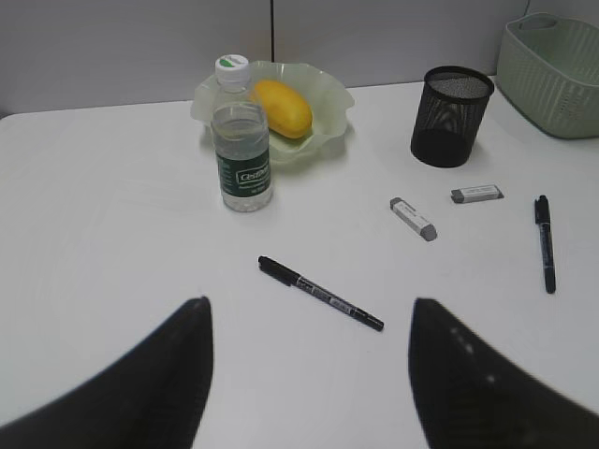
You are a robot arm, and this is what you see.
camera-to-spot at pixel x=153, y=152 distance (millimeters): 606
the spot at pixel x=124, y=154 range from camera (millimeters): 604
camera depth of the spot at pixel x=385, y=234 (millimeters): 508
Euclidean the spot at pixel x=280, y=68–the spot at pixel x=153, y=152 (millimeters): 223
